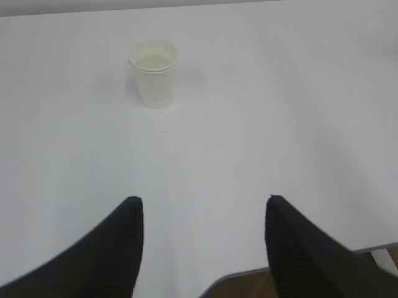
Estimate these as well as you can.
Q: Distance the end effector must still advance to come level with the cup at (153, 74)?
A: 31.6 cm.
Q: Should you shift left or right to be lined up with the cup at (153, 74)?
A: Left.
